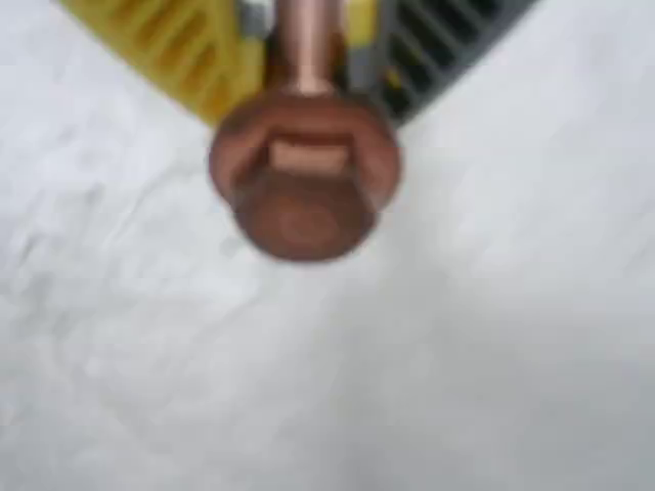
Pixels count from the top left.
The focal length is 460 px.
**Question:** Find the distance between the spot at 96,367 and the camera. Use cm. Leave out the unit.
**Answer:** 17.0

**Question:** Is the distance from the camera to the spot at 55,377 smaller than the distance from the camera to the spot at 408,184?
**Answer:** no

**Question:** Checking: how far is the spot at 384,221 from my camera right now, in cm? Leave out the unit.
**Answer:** 15.3

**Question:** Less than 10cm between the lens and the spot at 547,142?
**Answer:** no

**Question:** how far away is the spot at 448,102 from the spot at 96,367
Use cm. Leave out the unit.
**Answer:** 15.0

